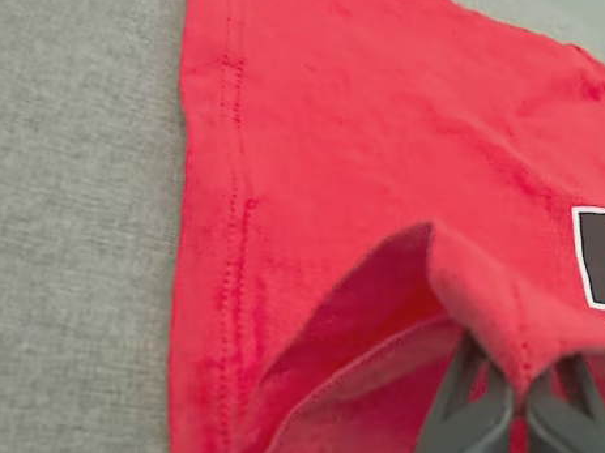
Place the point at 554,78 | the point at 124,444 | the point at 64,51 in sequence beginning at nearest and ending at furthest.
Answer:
the point at 124,444
the point at 64,51
the point at 554,78

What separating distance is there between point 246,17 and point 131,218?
0.091m

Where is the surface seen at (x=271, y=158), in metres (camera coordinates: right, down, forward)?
(-0.008, -0.020, 0.207)

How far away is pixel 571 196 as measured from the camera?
252 millimetres

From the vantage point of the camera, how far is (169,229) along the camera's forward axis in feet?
0.610

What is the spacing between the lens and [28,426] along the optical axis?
0.494 ft

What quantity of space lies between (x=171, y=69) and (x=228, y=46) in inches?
0.82

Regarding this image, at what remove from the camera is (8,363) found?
15.6 cm

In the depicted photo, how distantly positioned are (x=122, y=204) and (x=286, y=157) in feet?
0.163

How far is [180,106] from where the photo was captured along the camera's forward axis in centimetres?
21.0

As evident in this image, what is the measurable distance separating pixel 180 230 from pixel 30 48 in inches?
2.56

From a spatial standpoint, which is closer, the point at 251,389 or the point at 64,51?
the point at 251,389

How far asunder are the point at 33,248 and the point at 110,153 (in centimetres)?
3.4

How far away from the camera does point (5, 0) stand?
211mm

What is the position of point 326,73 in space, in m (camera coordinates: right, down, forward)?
(0.009, -0.054, 0.238)

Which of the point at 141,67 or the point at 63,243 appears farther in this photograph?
the point at 141,67

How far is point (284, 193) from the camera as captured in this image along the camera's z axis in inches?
7.91

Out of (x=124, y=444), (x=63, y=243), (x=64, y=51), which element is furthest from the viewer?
(x=64, y=51)

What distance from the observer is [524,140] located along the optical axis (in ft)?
0.872

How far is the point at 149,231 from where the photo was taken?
0.603 ft

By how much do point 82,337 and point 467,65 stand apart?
0.623 ft

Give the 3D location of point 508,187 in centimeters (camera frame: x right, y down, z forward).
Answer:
(8.0, -1.7, 24.5)

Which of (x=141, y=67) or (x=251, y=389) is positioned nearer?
(x=251, y=389)
